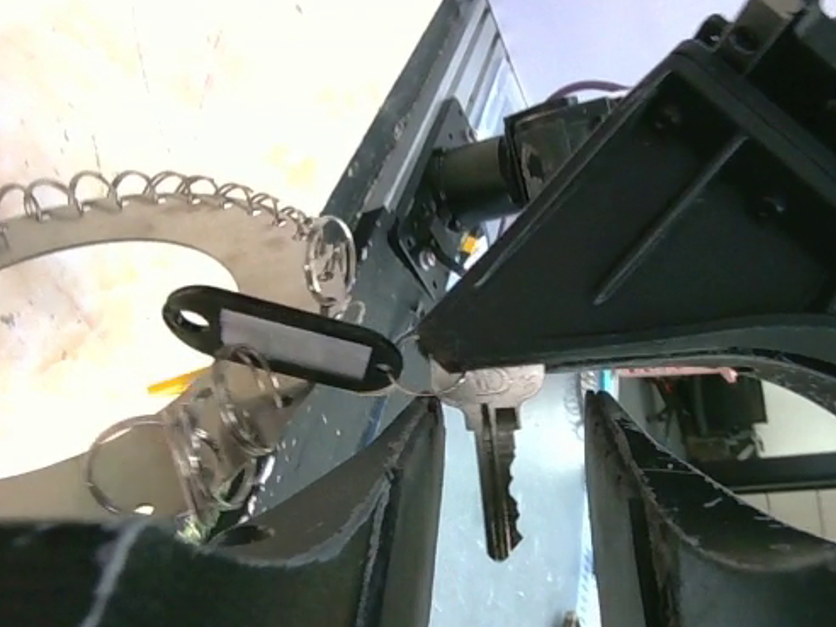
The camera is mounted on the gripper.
Input: Once the image is turned upside down by a half-turn rotation, is the silver key seen at x=490, y=396 on the right or left of the black plastic key tag seen at x=308, y=345?
Output: left
Input: If the arm must stay on the far side of the black plastic key tag seen at x=308, y=345 from the silver key seen at x=490, y=396, which side of the black plastic key tag seen at x=308, y=345 should it be on, right or left?
Output: left
